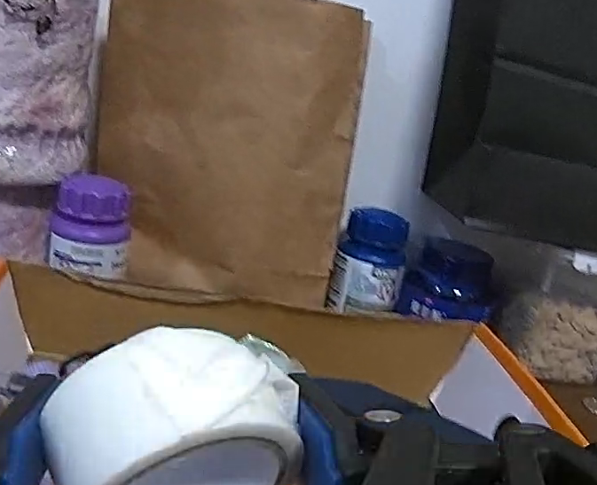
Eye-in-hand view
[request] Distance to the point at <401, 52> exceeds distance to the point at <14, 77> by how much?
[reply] 0.140 m
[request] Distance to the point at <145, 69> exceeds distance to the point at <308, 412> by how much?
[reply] 0.377 m
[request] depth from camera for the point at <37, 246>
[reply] 0.492 m
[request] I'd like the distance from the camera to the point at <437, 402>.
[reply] 0.464 m
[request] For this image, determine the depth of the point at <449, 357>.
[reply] 0.461 m
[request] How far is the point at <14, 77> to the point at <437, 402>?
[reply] 0.381 m
